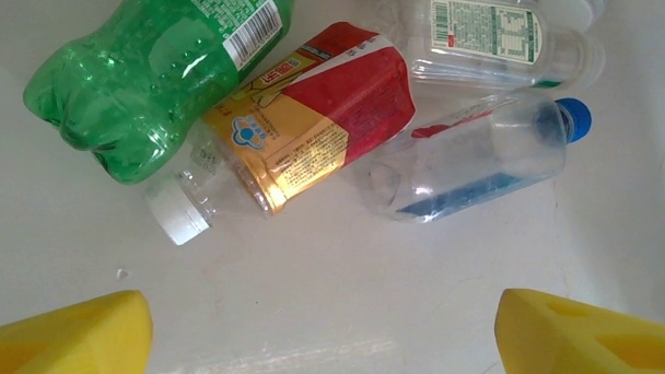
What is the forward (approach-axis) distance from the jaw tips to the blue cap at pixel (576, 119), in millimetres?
190 millimetres

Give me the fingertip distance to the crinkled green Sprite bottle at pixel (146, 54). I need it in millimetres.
123 millimetres

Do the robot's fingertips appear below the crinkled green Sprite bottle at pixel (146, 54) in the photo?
Yes

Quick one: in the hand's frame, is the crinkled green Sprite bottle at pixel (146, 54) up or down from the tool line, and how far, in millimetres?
Up 34 millimetres

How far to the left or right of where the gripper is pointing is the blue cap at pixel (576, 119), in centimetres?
Right 16.6 centimetres

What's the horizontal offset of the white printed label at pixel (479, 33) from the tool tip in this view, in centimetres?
Right 8.3 centimetres

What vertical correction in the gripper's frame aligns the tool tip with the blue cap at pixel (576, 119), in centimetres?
Down 2.9 centimetres

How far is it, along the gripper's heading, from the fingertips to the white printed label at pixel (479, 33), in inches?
6.4 inches

